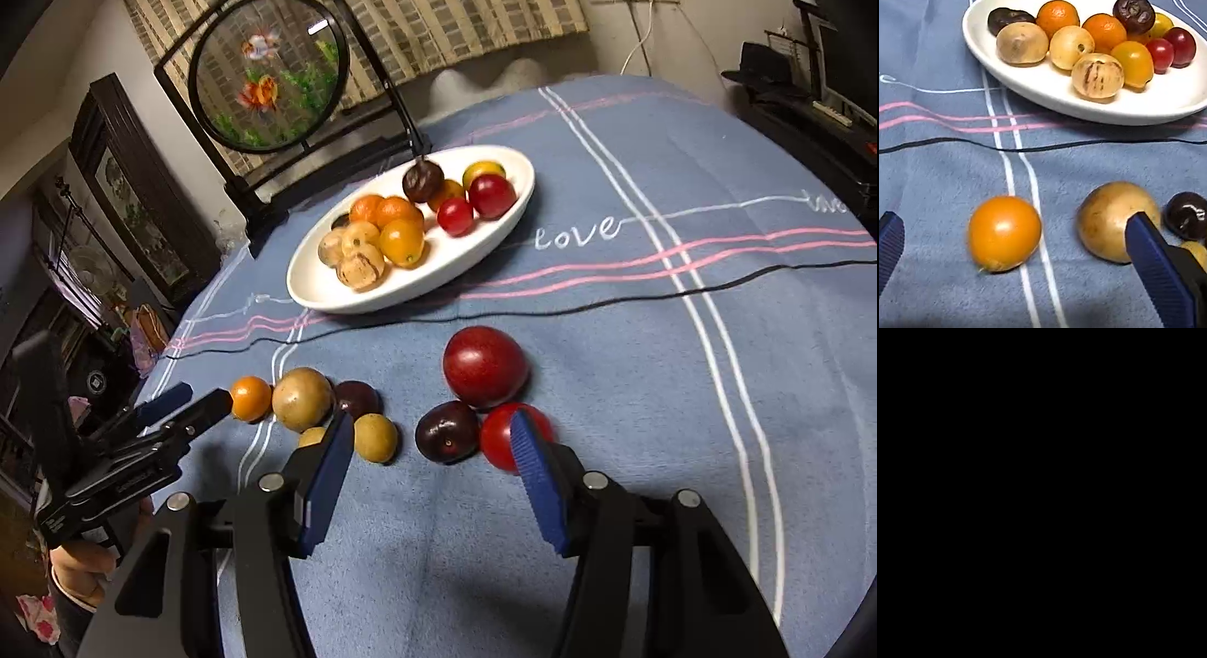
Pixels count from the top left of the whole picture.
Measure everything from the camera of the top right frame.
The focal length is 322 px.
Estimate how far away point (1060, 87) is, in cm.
26.0
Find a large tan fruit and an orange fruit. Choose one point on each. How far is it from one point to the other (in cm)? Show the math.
Large tan fruit: at (1110, 214), depth: about 15.2 cm
Orange fruit: at (1004, 232), depth: about 14.3 cm
Offset in the image plane: about 5.3 cm
Depth offset = 15.2 - 14.3 = 0.9 cm
Distance = sqrt(offset in the image plane^2 + depth offset^2) = sqrt(5.3^2 + 0.9^2) = 5.4 cm
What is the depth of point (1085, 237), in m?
0.156
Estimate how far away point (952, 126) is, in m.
0.219
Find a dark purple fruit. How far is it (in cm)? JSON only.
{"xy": [1188, 215], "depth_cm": 16.1}
